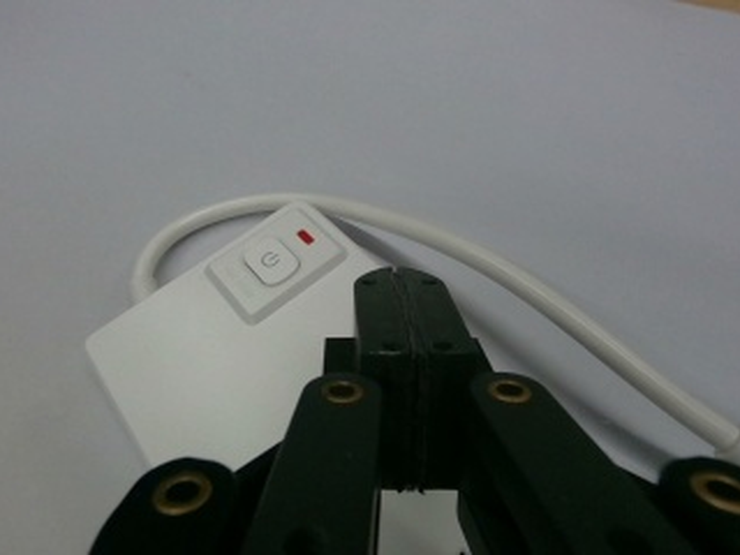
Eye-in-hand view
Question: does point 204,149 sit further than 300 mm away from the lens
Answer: Nope

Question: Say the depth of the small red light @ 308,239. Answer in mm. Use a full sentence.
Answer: From where the picture was taken, the small red light @ 308,239 is about 164 mm away.

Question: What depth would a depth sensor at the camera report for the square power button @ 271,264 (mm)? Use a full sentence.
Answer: In this image, the depth of the square power button @ 271,264 is roughly 158 mm.

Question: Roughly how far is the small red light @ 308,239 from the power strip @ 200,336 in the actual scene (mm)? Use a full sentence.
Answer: Measured point to point, the small red light @ 308,239 and the power strip @ 200,336 are 46 mm apart.

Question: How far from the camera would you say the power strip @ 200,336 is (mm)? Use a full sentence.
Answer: From the look of it, the power strip @ 200,336 is 148 mm from the camera.

